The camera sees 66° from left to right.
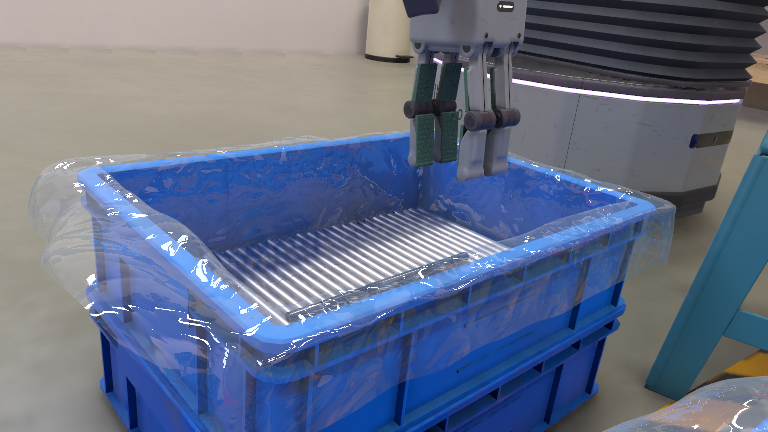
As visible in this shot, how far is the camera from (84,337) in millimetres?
595

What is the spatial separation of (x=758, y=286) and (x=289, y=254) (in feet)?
2.37

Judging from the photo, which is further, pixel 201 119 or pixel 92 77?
pixel 92 77

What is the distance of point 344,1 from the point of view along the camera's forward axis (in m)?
3.15

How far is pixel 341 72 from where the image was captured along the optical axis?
8.484 feet

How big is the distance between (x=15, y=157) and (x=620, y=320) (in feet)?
3.52

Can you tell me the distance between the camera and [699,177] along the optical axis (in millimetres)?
996

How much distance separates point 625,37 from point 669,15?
2.62 inches

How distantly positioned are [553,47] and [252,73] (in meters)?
1.54

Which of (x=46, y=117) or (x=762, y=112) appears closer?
(x=46, y=117)

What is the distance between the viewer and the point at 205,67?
2.35 metres

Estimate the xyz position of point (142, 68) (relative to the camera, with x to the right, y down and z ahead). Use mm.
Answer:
(-893, -545, 2178)

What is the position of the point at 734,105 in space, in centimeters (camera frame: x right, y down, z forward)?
(58.2, -18.4, 97.9)

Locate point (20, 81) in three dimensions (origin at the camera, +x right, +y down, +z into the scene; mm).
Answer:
(-1078, -399, 1747)

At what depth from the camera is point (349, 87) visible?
2.22m

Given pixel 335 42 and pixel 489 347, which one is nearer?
pixel 489 347

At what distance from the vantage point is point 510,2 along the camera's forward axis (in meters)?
0.45

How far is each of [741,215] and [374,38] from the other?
2749mm

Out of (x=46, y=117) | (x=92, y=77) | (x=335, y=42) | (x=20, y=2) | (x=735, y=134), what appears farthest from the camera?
(x=335, y=42)

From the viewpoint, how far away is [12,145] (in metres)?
1.16

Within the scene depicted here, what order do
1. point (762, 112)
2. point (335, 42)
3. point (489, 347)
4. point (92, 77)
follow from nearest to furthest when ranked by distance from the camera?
point (489, 347) → point (92, 77) → point (762, 112) → point (335, 42)

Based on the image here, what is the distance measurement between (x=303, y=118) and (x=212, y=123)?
26.3 centimetres

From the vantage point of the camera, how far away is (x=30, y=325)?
0.60 meters
